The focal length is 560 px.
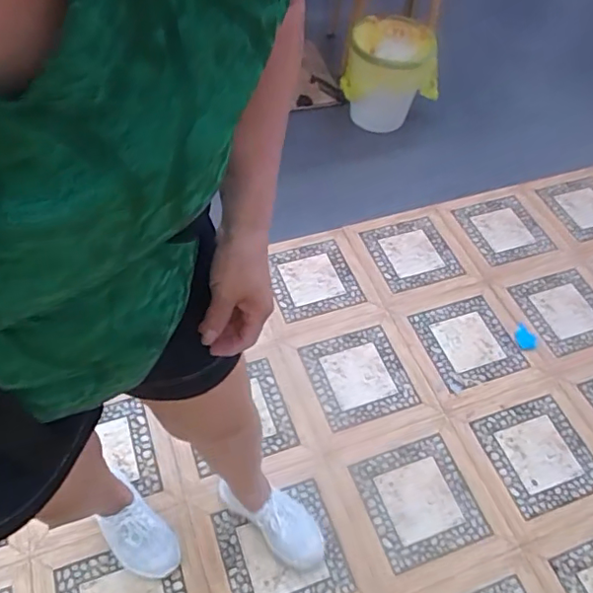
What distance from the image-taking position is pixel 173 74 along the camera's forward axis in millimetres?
259

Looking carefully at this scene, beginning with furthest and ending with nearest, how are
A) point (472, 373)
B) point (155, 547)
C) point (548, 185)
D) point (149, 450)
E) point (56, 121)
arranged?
1. point (548, 185)
2. point (472, 373)
3. point (149, 450)
4. point (155, 547)
5. point (56, 121)

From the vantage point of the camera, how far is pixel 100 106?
24.0 cm

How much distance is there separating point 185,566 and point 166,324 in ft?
2.530

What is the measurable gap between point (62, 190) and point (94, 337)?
0.156 metres

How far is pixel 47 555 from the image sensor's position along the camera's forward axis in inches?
41.31

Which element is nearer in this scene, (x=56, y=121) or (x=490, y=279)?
(x=56, y=121)

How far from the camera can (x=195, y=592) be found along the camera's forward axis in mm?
1038

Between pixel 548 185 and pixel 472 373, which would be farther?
pixel 548 185

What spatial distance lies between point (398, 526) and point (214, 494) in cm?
37.2

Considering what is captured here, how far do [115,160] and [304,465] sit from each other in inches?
40.21

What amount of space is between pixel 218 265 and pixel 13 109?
31.7 centimetres

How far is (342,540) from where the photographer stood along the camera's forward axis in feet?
3.636

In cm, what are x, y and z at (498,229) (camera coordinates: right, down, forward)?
(58.0, -19.3, 162.7)

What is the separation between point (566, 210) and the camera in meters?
1.706

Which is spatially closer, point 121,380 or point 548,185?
point 121,380

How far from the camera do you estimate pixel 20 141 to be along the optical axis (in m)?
0.213

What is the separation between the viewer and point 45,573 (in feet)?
3.391

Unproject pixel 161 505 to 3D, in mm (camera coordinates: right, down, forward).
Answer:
(-268, 414, 1121)

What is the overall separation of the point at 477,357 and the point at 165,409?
85.6cm

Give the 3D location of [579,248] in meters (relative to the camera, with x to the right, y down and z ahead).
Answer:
(0.798, -0.137, 1.604)

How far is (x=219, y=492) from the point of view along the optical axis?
1145 millimetres

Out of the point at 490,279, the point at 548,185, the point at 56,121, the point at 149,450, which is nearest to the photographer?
the point at 56,121
